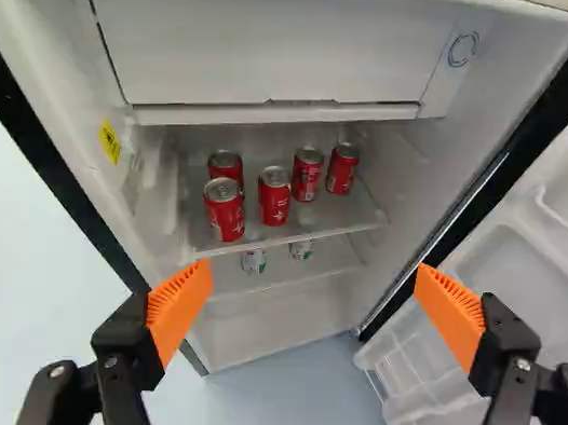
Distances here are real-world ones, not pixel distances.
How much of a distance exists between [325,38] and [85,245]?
100.4cm

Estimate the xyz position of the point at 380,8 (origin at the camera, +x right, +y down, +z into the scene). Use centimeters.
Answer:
(9.0, -19.0, 22.7)

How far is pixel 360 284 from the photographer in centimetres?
66.9

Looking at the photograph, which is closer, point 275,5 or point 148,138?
point 275,5

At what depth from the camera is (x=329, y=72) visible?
265mm

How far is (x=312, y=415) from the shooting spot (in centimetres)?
62.3

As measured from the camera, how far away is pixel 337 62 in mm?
258

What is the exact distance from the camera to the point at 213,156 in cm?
45.9

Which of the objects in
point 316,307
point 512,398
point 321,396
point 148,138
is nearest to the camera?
point 512,398

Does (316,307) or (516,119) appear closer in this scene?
(516,119)

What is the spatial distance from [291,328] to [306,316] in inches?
2.18

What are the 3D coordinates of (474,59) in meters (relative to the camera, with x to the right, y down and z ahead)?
(0.230, -0.185, 0.282)

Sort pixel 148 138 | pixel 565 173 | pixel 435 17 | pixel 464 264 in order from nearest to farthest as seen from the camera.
pixel 565 173 < pixel 435 17 < pixel 464 264 < pixel 148 138

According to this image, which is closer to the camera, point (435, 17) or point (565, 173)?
point (565, 173)

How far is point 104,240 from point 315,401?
64.2 cm

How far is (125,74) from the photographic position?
232 mm

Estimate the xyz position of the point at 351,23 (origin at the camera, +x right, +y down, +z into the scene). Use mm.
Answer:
(63, -177, 232)

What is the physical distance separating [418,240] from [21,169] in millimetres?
1505

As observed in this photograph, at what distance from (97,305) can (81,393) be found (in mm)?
831

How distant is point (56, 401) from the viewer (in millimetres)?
98

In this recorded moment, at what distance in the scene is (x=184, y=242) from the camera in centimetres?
45.8

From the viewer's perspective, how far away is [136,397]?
0.098 m

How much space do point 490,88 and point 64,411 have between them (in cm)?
42.4
